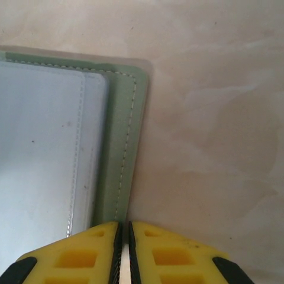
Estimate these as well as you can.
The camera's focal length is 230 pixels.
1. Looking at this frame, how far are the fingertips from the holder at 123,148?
~0.034m
